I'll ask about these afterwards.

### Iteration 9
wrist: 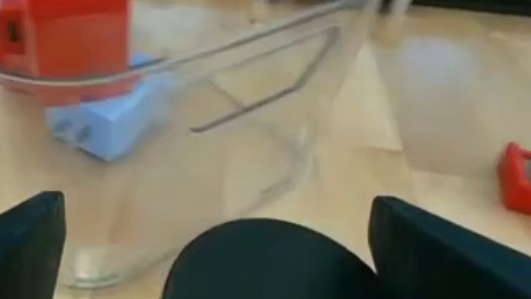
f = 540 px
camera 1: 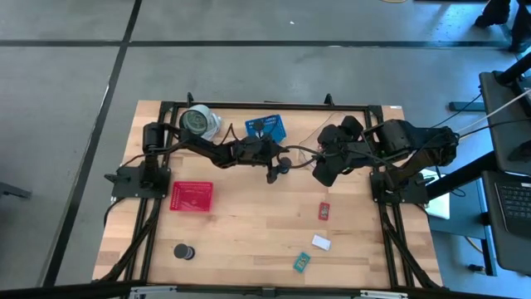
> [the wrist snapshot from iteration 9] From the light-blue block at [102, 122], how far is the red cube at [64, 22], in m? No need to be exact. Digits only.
0.05
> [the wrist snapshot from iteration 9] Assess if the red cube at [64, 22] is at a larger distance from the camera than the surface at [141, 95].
no

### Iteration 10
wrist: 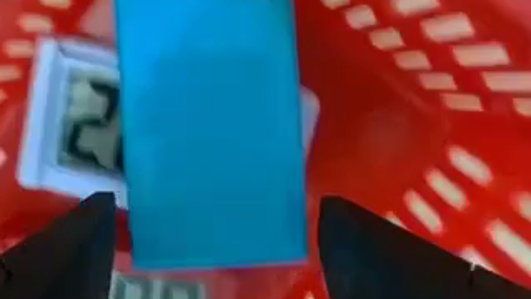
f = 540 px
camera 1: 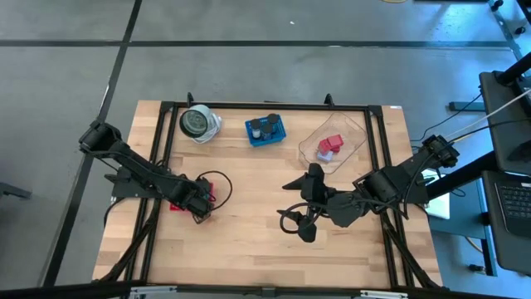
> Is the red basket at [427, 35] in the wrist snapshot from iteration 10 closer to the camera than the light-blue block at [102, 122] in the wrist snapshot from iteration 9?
yes
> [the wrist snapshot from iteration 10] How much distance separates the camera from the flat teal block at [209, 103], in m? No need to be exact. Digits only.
0.10
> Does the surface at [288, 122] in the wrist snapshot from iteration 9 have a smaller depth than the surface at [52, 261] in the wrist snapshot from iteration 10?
no
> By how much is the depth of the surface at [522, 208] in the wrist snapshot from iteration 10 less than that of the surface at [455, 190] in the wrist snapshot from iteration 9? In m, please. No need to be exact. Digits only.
0.18
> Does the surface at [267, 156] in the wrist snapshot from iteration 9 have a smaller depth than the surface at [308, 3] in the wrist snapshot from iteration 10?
no
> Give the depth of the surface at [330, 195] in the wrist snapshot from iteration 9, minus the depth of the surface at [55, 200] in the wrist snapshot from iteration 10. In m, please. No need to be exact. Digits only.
0.14
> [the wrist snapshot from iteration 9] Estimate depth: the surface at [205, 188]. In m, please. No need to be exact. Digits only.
0.26
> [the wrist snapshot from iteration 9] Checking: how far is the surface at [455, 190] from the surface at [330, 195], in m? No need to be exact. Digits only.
0.06
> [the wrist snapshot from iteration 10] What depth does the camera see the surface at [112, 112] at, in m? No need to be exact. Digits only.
0.12
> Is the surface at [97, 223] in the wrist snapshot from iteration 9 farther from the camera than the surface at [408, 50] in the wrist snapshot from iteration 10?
yes
